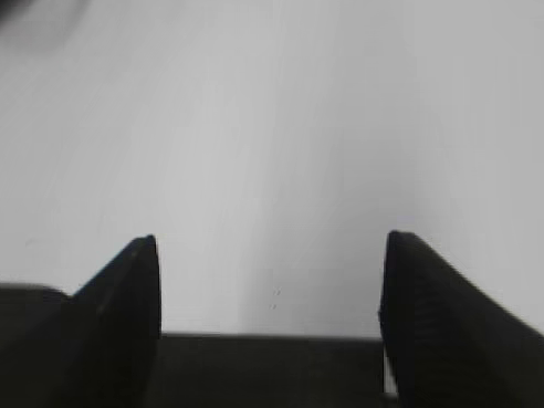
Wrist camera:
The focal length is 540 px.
Looking at point 69,396 and point 89,153, what sits nearer the lens is point 69,396.
Comparing point 155,64 and point 529,343, the more distant object is point 155,64.
Point 90,85 lies at roughly 37.4 cm from the camera.
Point 228,142 has a depth from the camera of 36.0 cm.
Point 452,58 lies at roughly 38.0 cm from the camera.
From point 529,343 to point 90,85 it is 35.2 cm.
